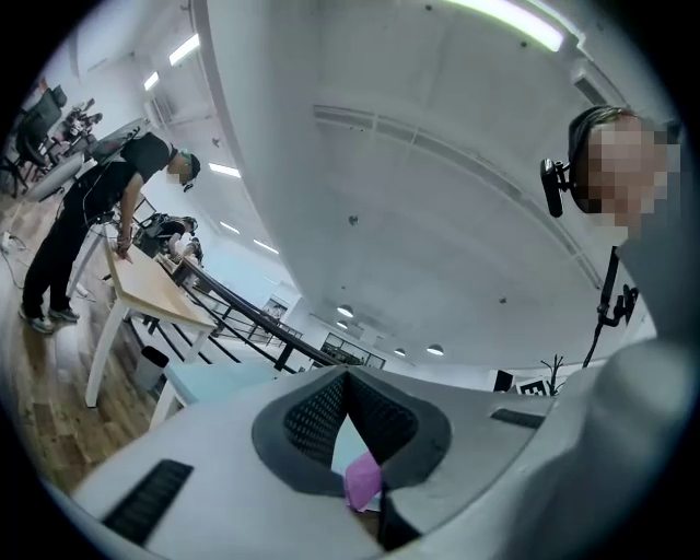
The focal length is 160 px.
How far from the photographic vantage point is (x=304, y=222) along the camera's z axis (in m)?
3.119

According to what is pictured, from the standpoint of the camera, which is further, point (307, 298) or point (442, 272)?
point (307, 298)

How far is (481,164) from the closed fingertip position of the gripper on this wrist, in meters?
2.276

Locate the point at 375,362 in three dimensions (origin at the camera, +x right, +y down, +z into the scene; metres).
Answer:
(1.170, 3.753, 6.940)

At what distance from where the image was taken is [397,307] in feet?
15.816

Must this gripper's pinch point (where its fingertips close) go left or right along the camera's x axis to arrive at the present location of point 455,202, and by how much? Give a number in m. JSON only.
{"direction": "right", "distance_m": 1.548}

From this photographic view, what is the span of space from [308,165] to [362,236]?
69.71 inches

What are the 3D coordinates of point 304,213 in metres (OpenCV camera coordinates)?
(-0.854, -1.245, 2.964)

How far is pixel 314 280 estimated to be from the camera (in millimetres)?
5165

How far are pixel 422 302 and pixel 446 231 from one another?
2.158 m

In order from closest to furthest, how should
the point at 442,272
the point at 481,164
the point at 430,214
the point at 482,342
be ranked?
the point at 481,164, the point at 430,214, the point at 442,272, the point at 482,342

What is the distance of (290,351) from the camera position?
1.167m

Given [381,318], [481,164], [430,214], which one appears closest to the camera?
[481,164]

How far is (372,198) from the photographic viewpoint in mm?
2699

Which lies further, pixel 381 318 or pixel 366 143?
pixel 381 318

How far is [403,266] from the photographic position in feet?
11.765

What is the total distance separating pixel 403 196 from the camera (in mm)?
2404

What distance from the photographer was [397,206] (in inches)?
102.17

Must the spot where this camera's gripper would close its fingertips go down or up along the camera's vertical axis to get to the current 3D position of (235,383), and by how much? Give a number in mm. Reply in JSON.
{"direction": "down", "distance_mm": 360}

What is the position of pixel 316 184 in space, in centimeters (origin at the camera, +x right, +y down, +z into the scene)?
(-59.2, -171.0, 270.8)

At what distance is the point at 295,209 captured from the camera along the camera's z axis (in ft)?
8.866

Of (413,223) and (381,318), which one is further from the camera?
(381,318)

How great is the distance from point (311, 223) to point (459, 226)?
2.791 m

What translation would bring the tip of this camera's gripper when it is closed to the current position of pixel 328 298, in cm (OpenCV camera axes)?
(-80.3, 65.9, 609.5)

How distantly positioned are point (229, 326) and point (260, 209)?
1.735 m

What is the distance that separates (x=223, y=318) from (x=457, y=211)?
4110mm

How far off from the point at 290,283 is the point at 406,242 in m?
4.365
